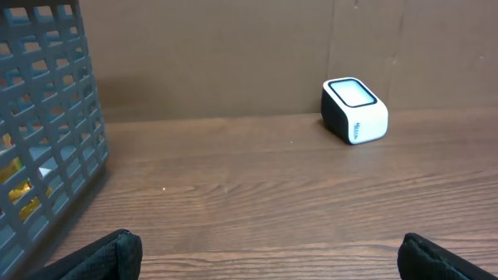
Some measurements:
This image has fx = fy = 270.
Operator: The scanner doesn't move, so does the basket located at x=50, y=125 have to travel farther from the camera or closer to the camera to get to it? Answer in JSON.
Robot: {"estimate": "farther"}
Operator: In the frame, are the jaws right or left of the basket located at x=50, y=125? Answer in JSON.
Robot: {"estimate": "right"}
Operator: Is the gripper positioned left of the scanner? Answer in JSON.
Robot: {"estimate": true}
